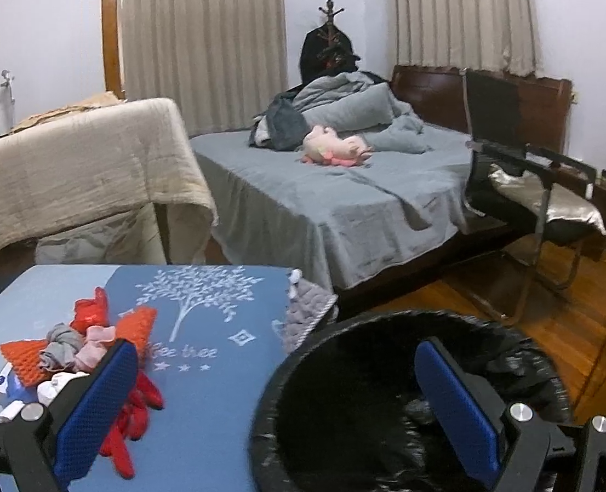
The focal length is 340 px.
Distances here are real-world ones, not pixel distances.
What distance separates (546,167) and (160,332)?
3.691 feet

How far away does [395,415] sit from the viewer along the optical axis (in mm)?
420

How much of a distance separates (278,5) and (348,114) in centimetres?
177.2

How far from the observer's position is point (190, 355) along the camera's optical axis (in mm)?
388

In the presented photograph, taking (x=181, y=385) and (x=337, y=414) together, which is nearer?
(x=181, y=385)

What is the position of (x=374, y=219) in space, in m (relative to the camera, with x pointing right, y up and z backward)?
(0.230, 0.083, -1.064)

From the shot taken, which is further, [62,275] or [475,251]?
[475,251]

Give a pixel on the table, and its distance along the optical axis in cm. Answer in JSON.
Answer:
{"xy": [194, 465], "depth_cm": 25.4}

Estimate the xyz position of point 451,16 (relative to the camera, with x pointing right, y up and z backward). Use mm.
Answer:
(1263, 1882, -2094)

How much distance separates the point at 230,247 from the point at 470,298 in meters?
1.15

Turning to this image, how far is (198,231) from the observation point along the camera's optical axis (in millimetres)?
870

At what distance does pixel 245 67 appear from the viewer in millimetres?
2612

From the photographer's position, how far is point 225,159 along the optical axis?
1629mm

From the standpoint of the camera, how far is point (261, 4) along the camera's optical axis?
2411 mm

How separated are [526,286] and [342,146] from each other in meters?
0.90

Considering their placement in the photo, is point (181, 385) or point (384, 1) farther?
point (384, 1)

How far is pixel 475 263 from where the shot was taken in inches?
59.36

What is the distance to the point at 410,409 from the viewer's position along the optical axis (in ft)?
1.40
